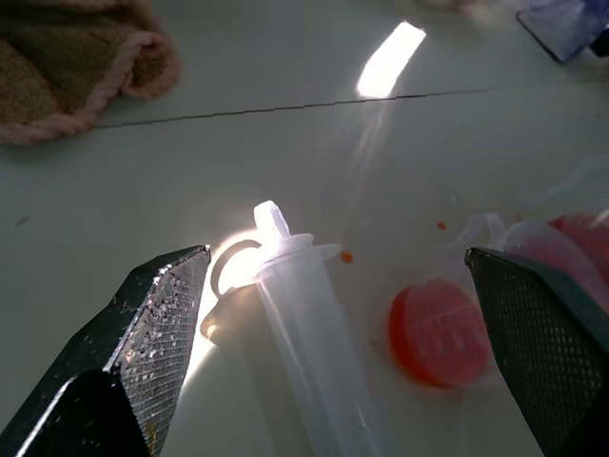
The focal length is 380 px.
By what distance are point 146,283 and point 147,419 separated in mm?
24

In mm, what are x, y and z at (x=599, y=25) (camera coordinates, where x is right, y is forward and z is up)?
(432, 537, 305)

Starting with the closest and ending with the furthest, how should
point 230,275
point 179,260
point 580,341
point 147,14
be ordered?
point 580,341
point 179,260
point 230,275
point 147,14

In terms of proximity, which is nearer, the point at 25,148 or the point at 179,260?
the point at 179,260

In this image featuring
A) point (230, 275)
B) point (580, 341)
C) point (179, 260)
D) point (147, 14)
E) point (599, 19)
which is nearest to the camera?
point (580, 341)

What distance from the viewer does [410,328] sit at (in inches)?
8.11

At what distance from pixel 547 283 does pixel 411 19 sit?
454mm

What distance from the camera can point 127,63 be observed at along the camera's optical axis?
222 mm

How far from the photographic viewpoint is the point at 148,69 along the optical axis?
0.816 ft

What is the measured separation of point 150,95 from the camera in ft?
0.796

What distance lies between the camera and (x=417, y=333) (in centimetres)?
20.5

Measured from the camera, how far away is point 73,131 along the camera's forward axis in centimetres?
20.8

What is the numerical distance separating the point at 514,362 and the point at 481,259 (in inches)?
0.98

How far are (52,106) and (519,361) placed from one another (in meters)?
0.246

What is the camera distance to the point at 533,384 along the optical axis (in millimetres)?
73

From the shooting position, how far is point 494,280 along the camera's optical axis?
0.087 metres

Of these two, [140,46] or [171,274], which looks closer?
[171,274]

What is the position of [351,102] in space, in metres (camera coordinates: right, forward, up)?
(0.042, 0.326, 0.115)

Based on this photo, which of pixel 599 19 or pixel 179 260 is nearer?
pixel 179 260

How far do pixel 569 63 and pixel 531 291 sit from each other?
707 millimetres

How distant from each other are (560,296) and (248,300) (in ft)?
0.480

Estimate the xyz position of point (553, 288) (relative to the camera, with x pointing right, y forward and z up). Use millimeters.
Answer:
(47, 70, -10)

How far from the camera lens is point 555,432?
66 mm
